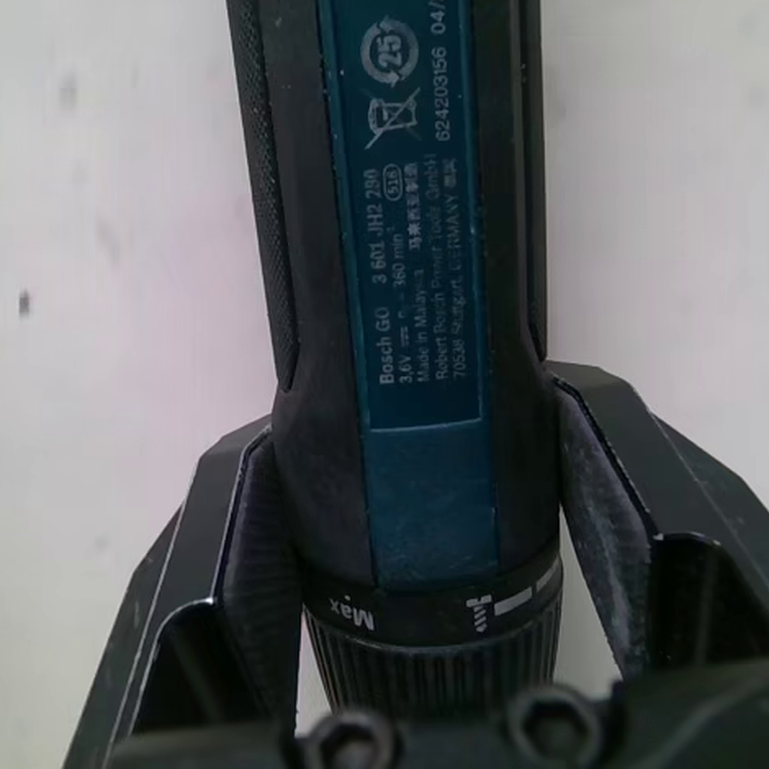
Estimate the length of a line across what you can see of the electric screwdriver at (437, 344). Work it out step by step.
Physical size ≈ 3.2 cm
Edge pixels: (274, 351), (546, 341)
Size in pixels = √((546 - 274)² + (351 - 341)²) = 272 px
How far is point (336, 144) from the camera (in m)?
0.07
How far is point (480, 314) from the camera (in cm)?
7.0
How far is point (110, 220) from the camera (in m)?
0.10
